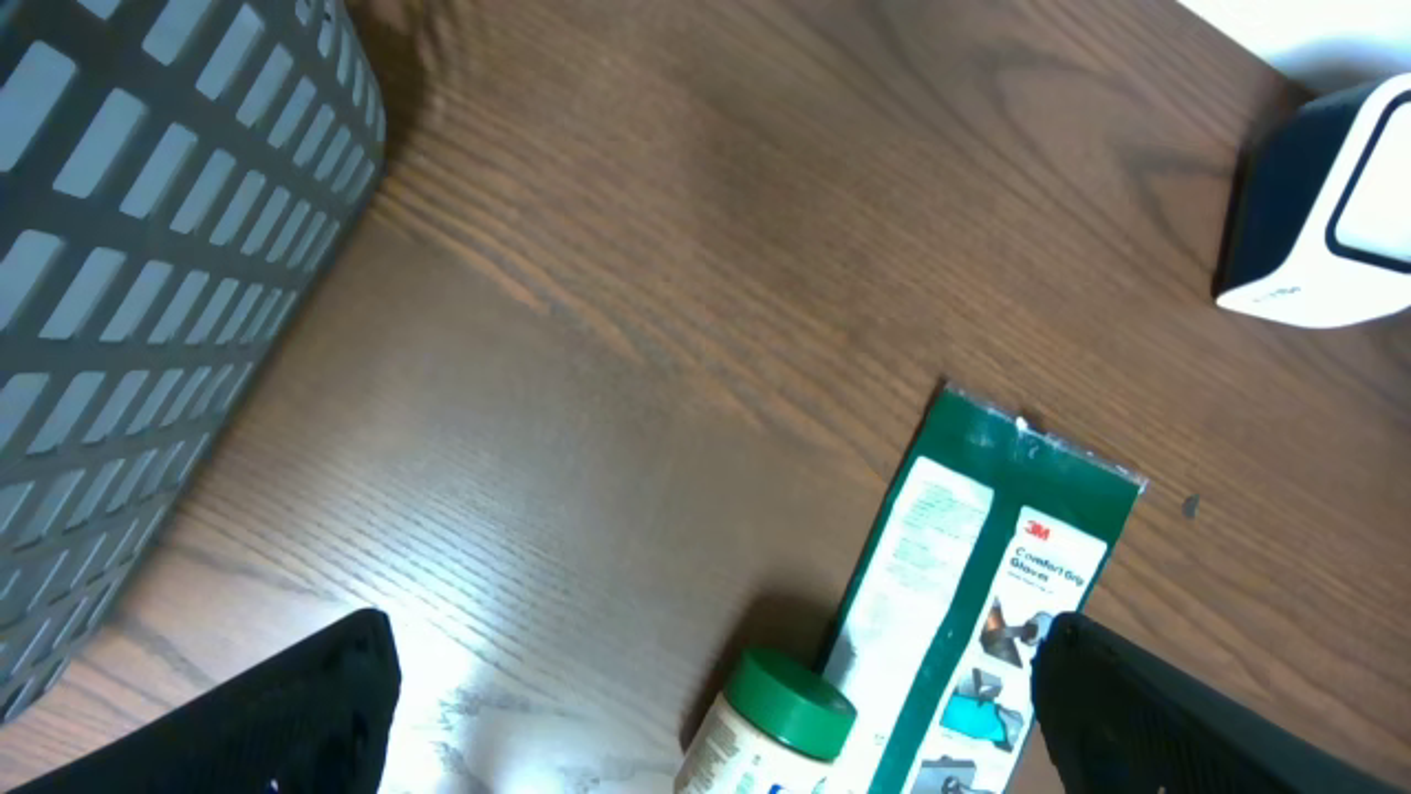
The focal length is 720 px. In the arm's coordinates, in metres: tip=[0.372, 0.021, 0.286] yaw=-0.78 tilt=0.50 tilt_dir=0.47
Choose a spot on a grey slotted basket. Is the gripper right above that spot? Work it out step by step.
Grey slotted basket: at (192, 120)
Going straight down, the gripper lands at: (611, 468)
Offset right in the image ≈ -0.120 m
Offset up in the image ≈ 0.107 m
Image right, in the arm's axes = (cos(yaw), sin(yaw)) = (cos(-0.78), sin(-0.78)) = (0.711, -0.703)
Image up, in the arm's axes = (-sin(yaw), cos(yaw)) = (0.703, 0.711)
Move = offset right × image right + offset up × image up = -0.120 × (0.711, -0.703) + 0.107 × (0.703, 0.711) = (-0.010, 0.160) m
New position = tip + move = (0.372, 0.021) + (-0.010, 0.160) = (0.362, 0.181) m
Length of the move = √((-0.010)² + 0.160²) = 0.160 m
Lined up (within 0.02 m)? 0.160 ≥ 0.02, so no
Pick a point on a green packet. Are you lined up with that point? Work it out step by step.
Green packet: at (1006, 508)
Going straight down, the gripper lands at: (611, 468)
Offset right in the image ≈ 0.224 m
Offset up in the image ≈ -0.022 m
Image right, in the arm's axes = (cos(yaw), sin(yaw)) = (cos(-0.78), sin(-0.78)) = (0.711, -0.703)
Image up, in the arm's axes = (-sin(yaw), cos(yaw)) = (0.703, 0.711)
Move = offset right × image right + offset up × image up = 0.224 × (0.711, -0.703) + (-0.022) × (0.703, 0.711) = (0.144, -0.173) m
New position = tip + move = (0.372, 0.021) + (0.144, -0.173) = (0.516, -0.152) m
Length of the move = √(0.144² + (-0.173)²) = 0.225 m
Lined up (within 0.02 m)? 0.225 ≥ 0.02, so no
